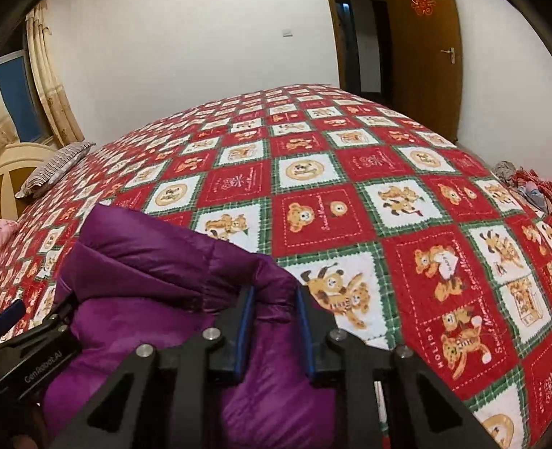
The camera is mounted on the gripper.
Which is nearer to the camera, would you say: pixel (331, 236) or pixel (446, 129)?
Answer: pixel (331, 236)
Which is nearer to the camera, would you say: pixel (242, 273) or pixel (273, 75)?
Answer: pixel (242, 273)
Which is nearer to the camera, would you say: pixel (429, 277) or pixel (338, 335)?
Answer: pixel (338, 335)
